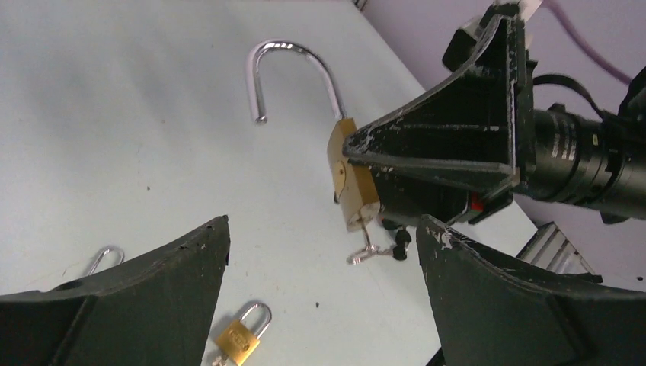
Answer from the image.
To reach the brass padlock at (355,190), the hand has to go right.
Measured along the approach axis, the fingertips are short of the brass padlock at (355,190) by 2.9cm.
